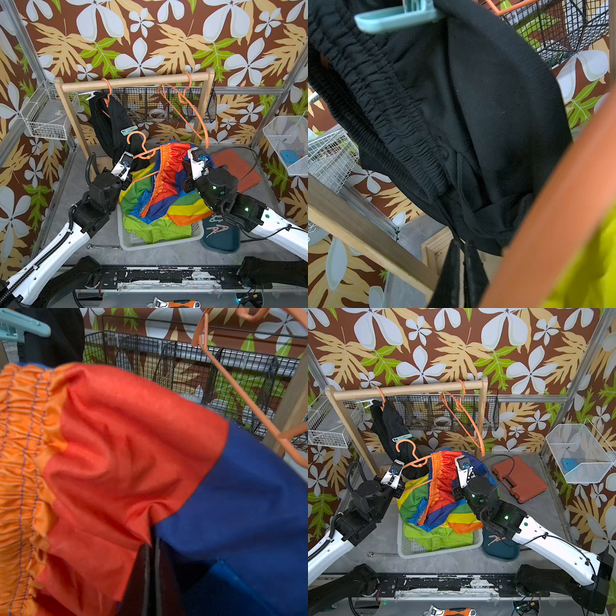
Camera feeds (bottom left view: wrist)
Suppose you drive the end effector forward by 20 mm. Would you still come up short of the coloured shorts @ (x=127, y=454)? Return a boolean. False
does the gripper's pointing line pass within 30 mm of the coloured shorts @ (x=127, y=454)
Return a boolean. False
